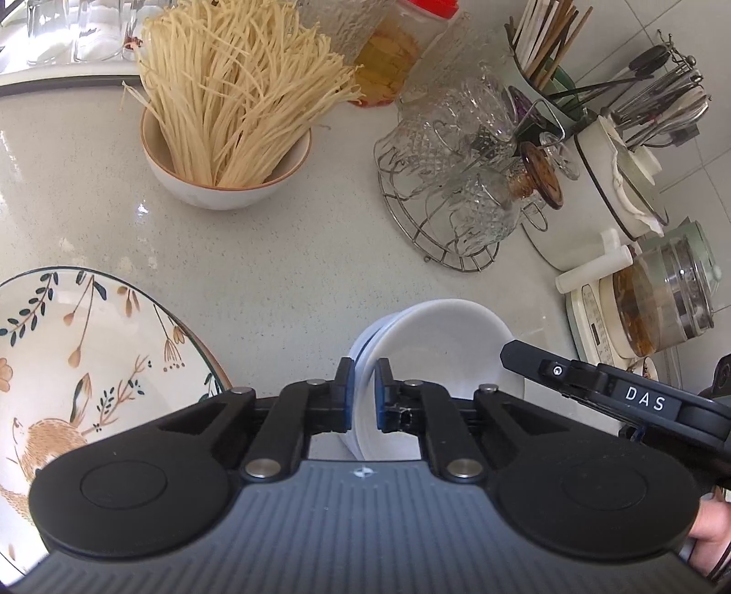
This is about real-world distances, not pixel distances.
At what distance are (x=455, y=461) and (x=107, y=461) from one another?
2.87 inches

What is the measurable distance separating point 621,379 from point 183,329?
21.5 cm

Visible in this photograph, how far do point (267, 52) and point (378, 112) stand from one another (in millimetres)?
225

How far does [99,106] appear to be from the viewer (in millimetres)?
208

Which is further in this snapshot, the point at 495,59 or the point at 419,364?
the point at 495,59

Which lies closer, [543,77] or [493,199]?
[493,199]

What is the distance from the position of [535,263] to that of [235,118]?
401mm

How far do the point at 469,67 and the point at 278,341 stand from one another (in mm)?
353

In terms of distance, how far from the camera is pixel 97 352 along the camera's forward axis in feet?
0.46

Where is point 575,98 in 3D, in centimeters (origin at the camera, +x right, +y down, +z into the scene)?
(32.4, -28.9, 39.3)

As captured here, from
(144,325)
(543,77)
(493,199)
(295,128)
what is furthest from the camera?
(543,77)

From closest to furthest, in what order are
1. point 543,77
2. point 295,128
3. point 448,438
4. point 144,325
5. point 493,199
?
point 448,438, point 144,325, point 295,128, point 493,199, point 543,77

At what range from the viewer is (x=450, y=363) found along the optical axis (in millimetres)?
212

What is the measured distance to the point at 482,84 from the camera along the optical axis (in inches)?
9.06

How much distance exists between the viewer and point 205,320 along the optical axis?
20.8 cm

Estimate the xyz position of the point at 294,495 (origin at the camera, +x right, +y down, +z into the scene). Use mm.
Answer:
(-12, 37, 51)

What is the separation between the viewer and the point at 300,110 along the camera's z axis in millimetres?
200

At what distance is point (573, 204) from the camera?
366mm

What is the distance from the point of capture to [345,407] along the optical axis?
3.94 inches

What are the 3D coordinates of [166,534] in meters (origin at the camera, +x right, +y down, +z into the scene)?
(-0.031, 0.039, 0.036)

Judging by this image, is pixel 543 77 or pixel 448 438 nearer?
pixel 448 438

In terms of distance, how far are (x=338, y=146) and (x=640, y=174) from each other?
1.234ft

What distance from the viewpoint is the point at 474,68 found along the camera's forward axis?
0.32 metres
